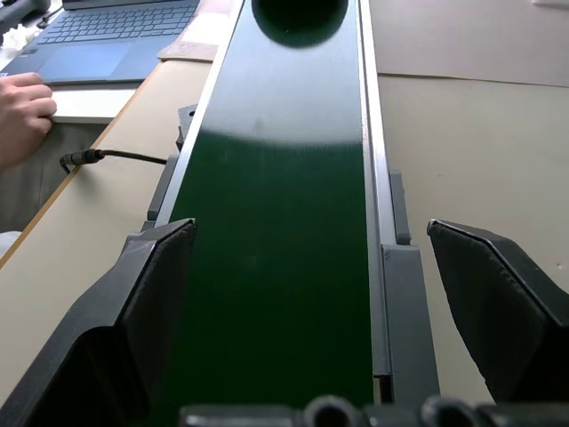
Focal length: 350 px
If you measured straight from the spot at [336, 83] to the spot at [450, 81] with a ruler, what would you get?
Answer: The real-world distance between the spot at [336, 83] and the spot at [450, 81] is approximately 5.4 in.
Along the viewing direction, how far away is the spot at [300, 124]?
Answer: The scene depth at the spot at [300, 124] is 7.3 in.
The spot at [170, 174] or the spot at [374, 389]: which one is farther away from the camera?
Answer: Of the pair the spot at [170, 174] and the spot at [374, 389], the one farther out is the spot at [170, 174].
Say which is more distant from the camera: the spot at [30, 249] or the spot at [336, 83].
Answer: Of the two, the spot at [30, 249] and the spot at [336, 83], the farther is the spot at [30, 249].
